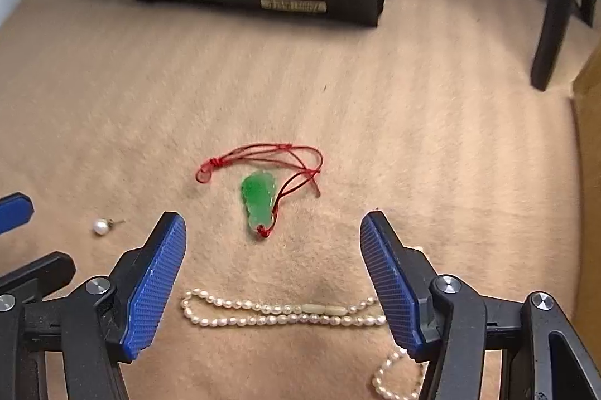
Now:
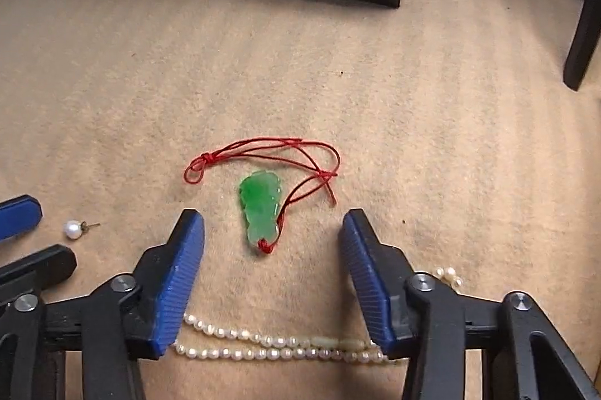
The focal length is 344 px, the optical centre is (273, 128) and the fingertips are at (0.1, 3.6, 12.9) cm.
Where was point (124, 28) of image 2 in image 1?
[136, 52]
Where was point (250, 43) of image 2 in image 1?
[248, 63]
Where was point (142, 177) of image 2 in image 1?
[160, 180]
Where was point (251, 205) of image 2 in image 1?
[251, 199]
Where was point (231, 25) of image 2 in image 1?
[231, 48]
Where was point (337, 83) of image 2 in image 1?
[322, 96]
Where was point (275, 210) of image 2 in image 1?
[271, 202]
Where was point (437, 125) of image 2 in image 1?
[406, 128]
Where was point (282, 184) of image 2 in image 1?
[276, 181]
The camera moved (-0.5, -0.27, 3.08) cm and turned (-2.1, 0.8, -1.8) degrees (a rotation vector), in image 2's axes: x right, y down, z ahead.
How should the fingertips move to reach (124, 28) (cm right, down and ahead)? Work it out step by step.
Same point in image 1: (136, 52)
Lens distortion: too large to triangulate
Depth ≈ 20.9 cm
Right of the camera ≈ -10.0 cm
Down from the camera ≈ -6.7 cm
Offset = (right, down, depth) − fingertips = (-10.0, -6.7, 20.9) − (0.1, 3.6, 12.9) = (-10.1, -10.3, 8.0) cm
Between the fingers? no
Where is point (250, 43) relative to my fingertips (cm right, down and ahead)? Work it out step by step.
Same point in image 1: (248, 63)
Lens distortion: small
Corrected for the turn = (248, 63) rotated by (2.1, -0.8, 1.8) degrees = (245, 49)
Disparity in y = 49 − 43 = 6 px, too small to triangulate
Depth ≈ 18.1 cm
Right of the camera = (x − centre x) × depth / focal length = (250 − 273) × 18.1 / 344 = -1.2 cm
Down from the camera = (y − centre y) × depth / focal length = (43 − 128) × 18.1 / 344 = -4.5 cm
Offset = (right, down, depth) − fingertips = (-1.2, -4.5, 18.1) − (0.1, 3.6, 12.9) = (-1.3, -8.1, 5.2) cm
Between the fingers? no
